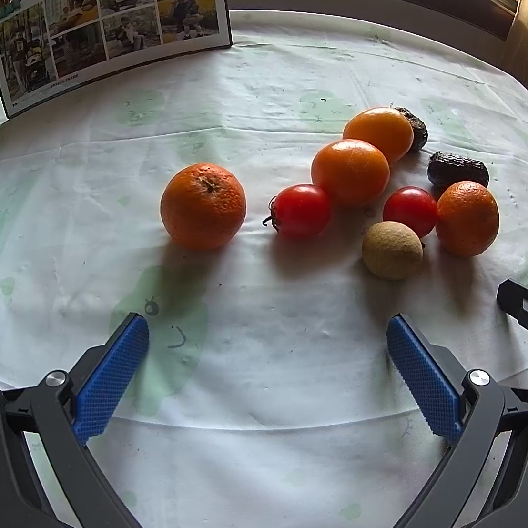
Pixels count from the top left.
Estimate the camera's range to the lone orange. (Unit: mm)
116 mm

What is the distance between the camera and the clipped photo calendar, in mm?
228 mm

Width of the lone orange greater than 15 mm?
Yes

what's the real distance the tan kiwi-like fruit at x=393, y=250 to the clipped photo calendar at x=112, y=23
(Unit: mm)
349 mm

